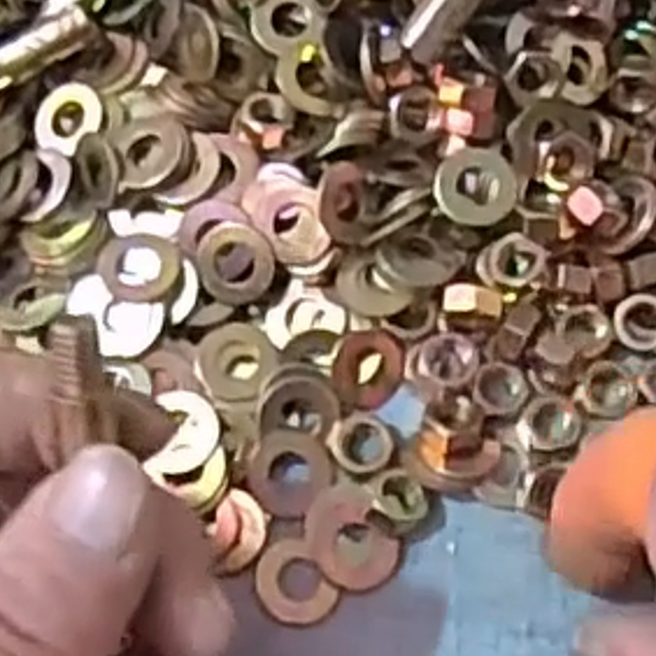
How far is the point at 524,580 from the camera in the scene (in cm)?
25.7

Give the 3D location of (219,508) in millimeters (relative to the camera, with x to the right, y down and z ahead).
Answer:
(-21, 35, 260)

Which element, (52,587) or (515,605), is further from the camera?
(515,605)

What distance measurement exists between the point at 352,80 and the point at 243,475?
0.085m

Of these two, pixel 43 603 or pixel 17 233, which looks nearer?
pixel 43 603

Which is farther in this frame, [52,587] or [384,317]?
[384,317]

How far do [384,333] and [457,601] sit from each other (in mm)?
55

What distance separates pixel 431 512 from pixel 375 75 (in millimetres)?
91

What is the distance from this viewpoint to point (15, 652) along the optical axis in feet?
0.585

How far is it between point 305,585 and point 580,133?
107 mm

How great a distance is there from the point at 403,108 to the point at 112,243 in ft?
0.224

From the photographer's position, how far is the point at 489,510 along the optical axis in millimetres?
262

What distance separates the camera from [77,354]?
0.190 meters

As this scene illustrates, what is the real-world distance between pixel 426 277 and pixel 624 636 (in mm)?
81

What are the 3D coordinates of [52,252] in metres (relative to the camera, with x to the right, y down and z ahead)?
(-0.057, -0.016, 0.273)

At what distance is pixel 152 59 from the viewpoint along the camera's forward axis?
0.287 meters

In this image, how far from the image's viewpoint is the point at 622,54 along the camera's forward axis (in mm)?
279

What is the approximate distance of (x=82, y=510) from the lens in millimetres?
188

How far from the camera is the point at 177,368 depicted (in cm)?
26.8

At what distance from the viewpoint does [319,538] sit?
25.8 cm

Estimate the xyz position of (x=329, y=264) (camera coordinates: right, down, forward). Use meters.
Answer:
(0.000, -0.013, 0.266)
